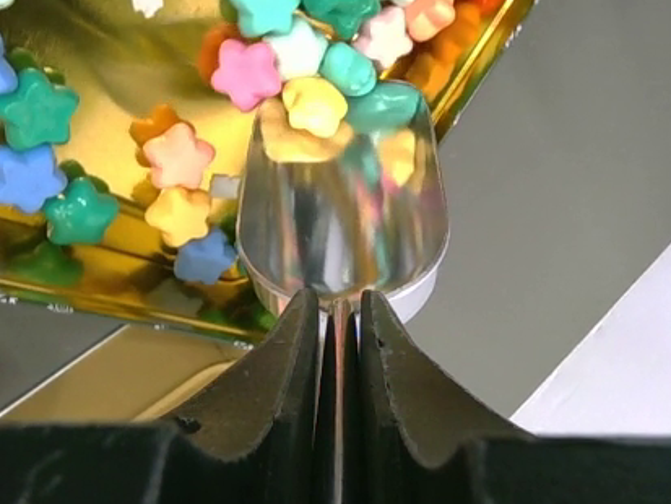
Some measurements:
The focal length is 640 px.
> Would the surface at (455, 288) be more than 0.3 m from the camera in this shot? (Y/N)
Y.
